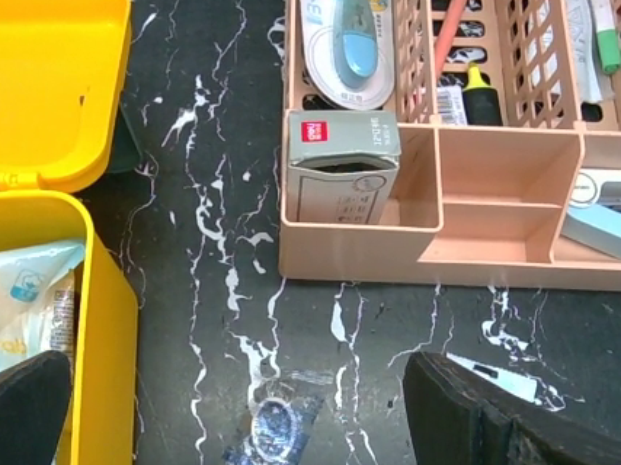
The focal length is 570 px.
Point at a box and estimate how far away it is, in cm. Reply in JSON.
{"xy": [345, 153], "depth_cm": 27.3}
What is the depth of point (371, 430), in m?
0.35
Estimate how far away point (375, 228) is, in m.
0.30
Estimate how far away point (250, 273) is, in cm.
38.2
